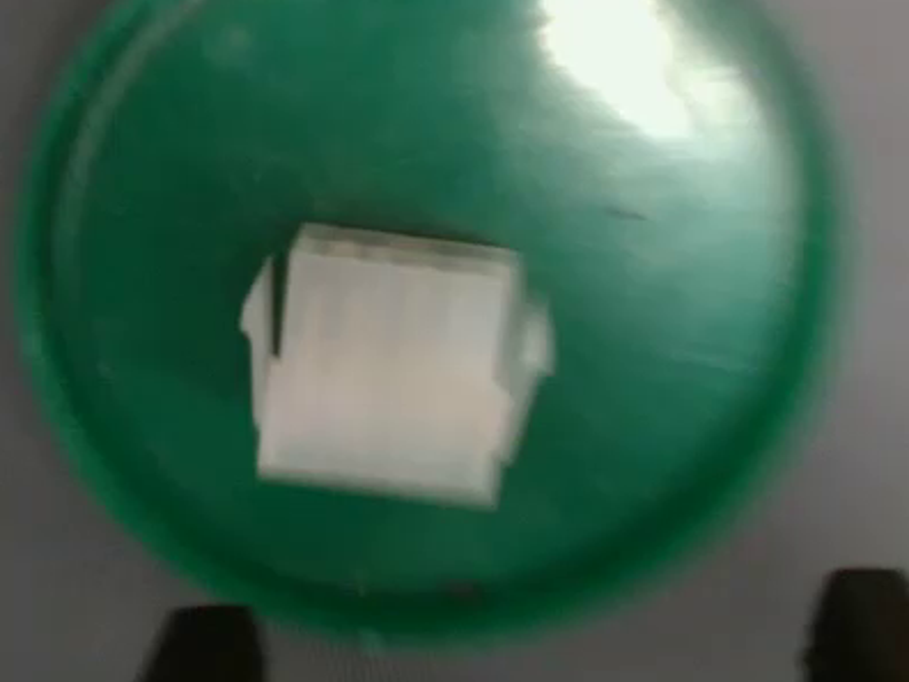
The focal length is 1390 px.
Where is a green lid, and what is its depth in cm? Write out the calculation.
Pixel: (657, 182)
Edge pixels: (17, 250), (836, 250)
Size in pixels = 836 - 17 = 819 px
Physical size ≈ 9.7 cm
Depth = focal length * physical size / size in pixels = 1390 * 9.7 / 819 = 16.5 cm
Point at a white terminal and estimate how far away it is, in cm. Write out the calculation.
Pixel: (393, 366)
Edge pixels: (250, 345), (537, 384)
Size in pixels = sqrt((537 - 250)^2 + (384 - 345)^2) = 290 px
Physical size ≈ 3.3 cm
Depth = focal length * physical size / size in pixels = 1390 * 3.3 / 290 = 15.8 cm
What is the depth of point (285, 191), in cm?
16.5
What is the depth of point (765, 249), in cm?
16.8
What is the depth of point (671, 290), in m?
0.170
